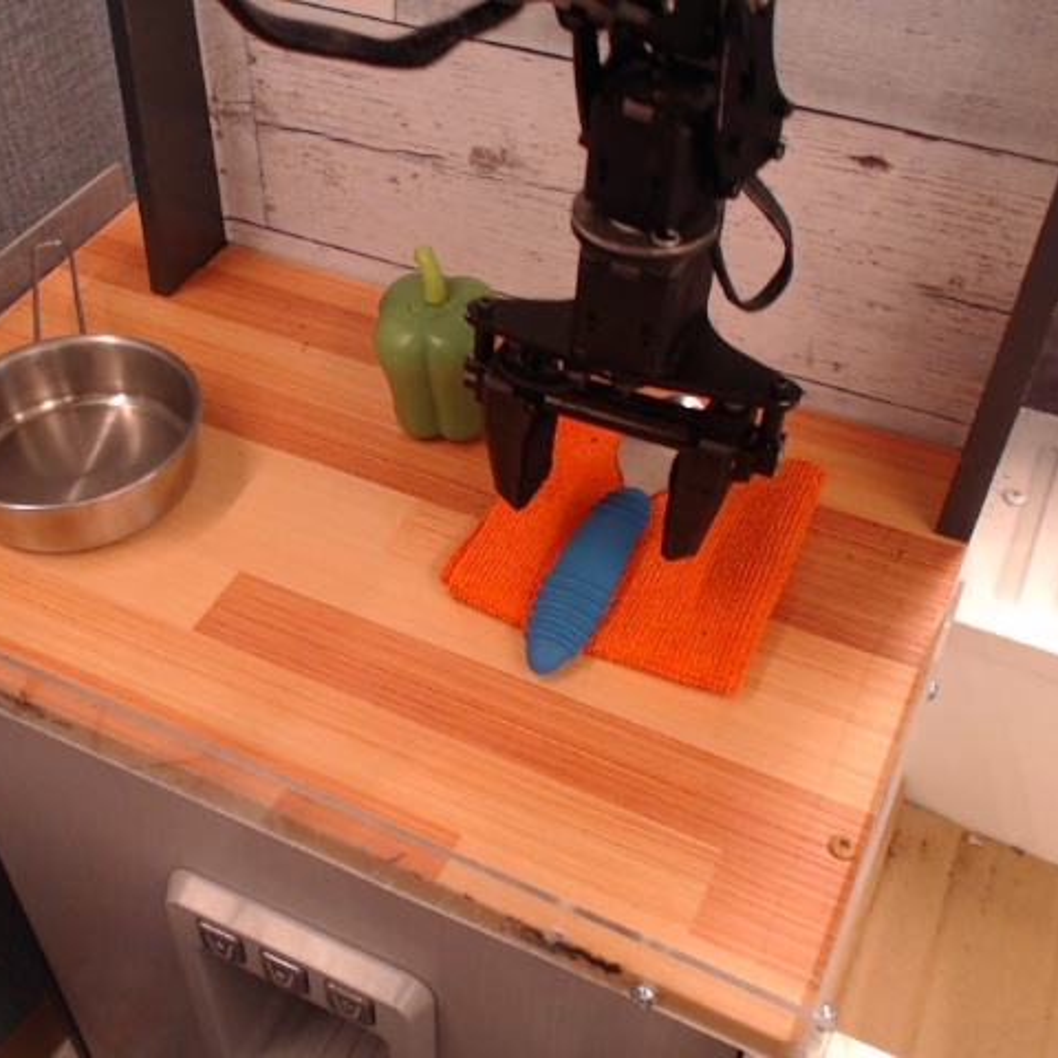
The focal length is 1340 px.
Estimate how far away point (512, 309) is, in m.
0.408
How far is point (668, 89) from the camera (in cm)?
34.2
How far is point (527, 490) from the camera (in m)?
0.442
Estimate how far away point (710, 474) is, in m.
0.390
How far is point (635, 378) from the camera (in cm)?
38.4
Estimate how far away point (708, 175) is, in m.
0.347
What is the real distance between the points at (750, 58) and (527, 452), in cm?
14.5
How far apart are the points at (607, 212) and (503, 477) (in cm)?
10.1
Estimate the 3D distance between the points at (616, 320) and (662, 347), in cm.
1.5
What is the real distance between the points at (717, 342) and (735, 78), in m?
0.093
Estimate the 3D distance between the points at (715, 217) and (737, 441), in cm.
6.5
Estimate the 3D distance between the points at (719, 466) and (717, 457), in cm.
0.3
